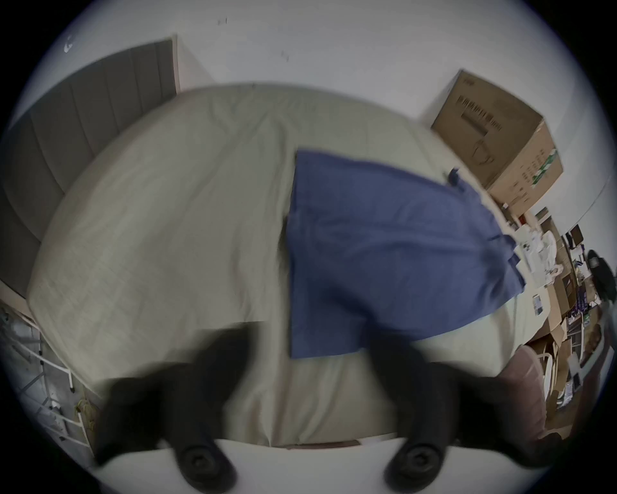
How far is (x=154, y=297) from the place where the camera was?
14.5 centimetres

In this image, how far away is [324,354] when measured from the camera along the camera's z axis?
151mm

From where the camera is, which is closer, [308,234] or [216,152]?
[308,234]

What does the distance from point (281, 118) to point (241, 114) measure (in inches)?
4.34

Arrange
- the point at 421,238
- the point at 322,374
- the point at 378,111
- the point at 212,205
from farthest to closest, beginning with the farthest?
the point at 378,111, the point at 421,238, the point at 212,205, the point at 322,374

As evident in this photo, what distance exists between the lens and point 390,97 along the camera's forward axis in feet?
2.329

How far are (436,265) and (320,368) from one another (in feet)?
0.702

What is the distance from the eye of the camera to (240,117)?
0.363 meters

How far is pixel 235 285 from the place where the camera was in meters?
0.171

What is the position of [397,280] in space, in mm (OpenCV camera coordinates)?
(107, 40, 203)

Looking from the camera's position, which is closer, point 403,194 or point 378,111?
point 403,194

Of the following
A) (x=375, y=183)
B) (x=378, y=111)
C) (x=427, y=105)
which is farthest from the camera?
(x=427, y=105)

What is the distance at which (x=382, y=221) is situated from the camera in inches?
9.76

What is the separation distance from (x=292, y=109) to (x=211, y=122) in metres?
0.234

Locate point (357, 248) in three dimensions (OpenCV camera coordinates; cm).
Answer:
(5.8, 0.1, 21.5)

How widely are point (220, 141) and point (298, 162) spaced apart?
169 mm

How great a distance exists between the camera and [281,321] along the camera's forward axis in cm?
16.3

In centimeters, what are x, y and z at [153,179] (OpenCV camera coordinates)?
(-26.3, -11.6, 22.2)

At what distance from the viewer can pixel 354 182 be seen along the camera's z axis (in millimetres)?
284

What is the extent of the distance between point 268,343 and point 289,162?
267 millimetres

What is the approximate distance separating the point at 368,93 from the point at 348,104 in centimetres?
31.4

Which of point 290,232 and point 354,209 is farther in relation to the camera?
point 354,209

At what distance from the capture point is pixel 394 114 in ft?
2.227
